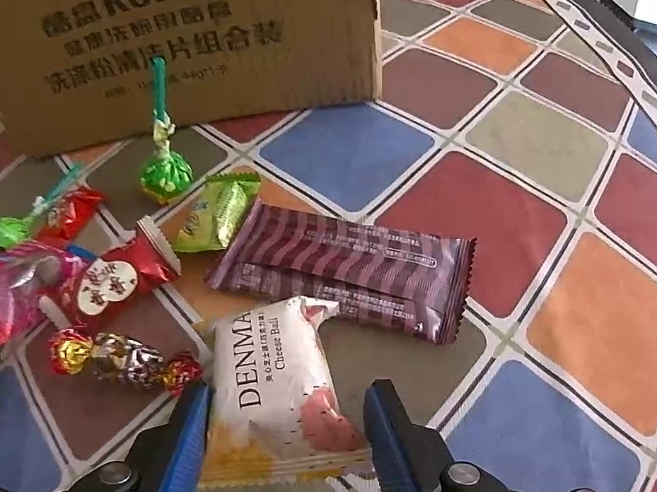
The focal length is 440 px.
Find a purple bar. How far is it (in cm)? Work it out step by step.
Position in the image: (346, 275)
Opposite edges: (226, 252), (467, 294)
Size in pixels = √((467 - 226)² + (294 - 252)²) = 245 px
True size ≈ 9.5 cm
Depth = focal length × true size / size in pixels = 440 × 9.5 / 245 = 17.1 cm
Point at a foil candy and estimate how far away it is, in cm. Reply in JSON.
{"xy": [123, 360], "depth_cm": 14.3}
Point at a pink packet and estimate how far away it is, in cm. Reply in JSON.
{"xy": [13, 289], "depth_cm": 15.2}
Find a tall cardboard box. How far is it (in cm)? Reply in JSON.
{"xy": [176, 13], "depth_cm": 17.4}
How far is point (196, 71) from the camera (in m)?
0.205
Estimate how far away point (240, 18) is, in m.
0.179
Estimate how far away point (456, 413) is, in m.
0.132
